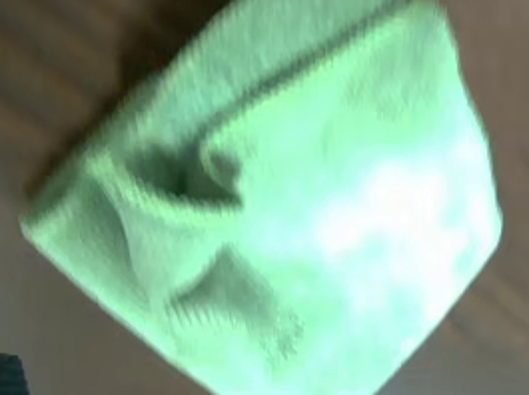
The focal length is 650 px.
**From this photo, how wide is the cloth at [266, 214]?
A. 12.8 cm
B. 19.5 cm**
A

